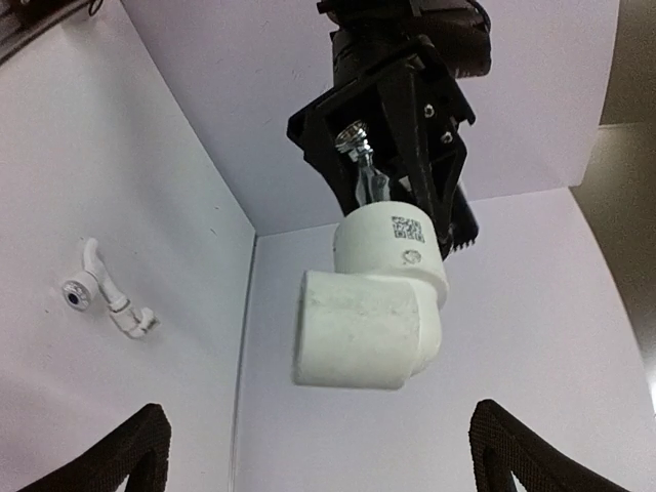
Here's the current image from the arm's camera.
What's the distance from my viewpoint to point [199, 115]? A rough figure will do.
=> 0.70 meters
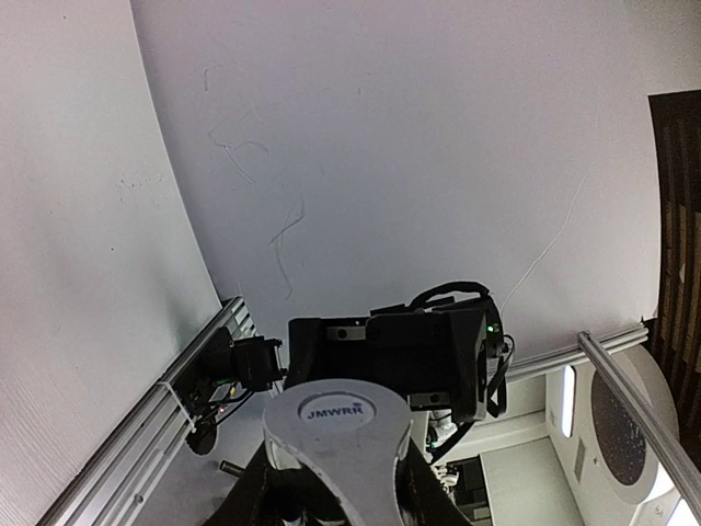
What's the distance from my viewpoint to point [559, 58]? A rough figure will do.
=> 0.54 meters
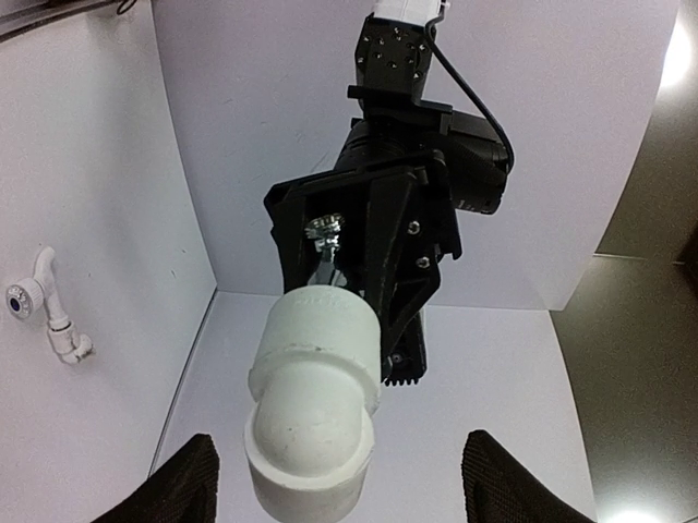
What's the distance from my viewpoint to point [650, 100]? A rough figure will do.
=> 0.53 meters
